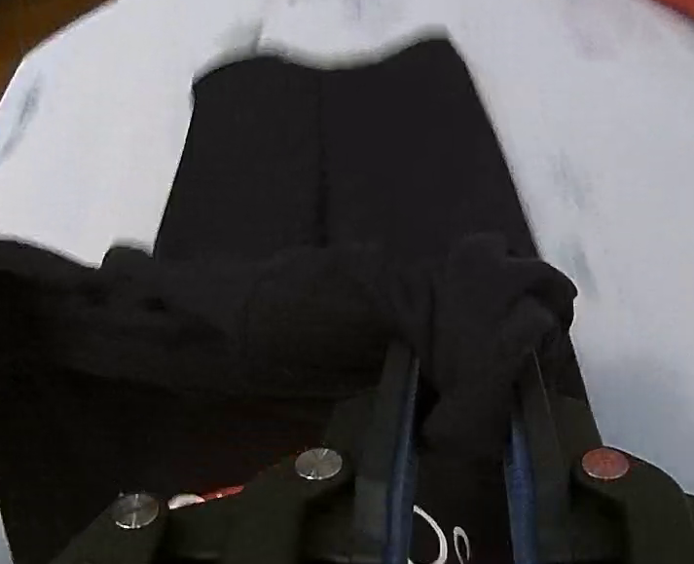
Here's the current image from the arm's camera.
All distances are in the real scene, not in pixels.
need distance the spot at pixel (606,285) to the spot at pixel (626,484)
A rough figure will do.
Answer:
25 cm
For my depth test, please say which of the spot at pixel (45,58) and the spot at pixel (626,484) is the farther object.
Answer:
the spot at pixel (45,58)
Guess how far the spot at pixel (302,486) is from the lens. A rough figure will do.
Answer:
8 cm
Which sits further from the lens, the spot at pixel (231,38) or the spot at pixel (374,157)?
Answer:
the spot at pixel (231,38)
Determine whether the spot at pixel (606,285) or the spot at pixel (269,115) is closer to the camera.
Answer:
the spot at pixel (606,285)
